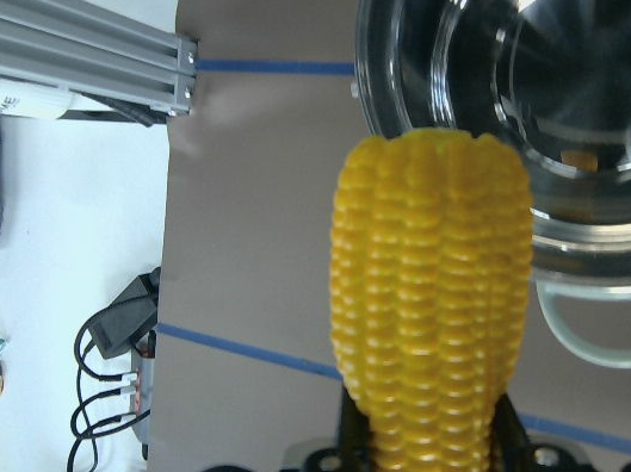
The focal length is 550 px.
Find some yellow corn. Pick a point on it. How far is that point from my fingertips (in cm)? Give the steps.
Where the fingertips would meet: at (420, 413), depth ≈ 16.0 cm
Yellow corn: at (431, 267), depth ≈ 11.8 cm
Forward = object depth - fingertip depth = 11.8 - 16.0 = -4.2 cm
Right of the fingertips ≈ -0.1 cm
Down from the fingertips ≈ -4.7 cm
Straight-line distance = √(forward² + right² + down²) = √((-4.2)² + (-0.1)² + (-4.7)²) = 6.3 cm
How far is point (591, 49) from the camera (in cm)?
32.8
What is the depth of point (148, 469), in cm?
54.0
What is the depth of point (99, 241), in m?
0.65
